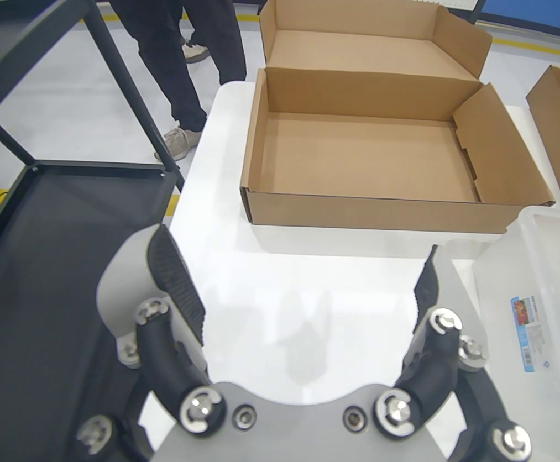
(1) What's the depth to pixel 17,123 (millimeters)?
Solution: 1236 mm
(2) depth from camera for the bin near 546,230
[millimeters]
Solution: 222 mm
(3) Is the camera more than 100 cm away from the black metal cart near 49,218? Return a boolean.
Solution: false
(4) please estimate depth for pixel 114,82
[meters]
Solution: 1.374 m
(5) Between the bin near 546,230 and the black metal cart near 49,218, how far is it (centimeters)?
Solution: 81.6 cm
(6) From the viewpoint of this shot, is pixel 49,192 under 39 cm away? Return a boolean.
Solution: false
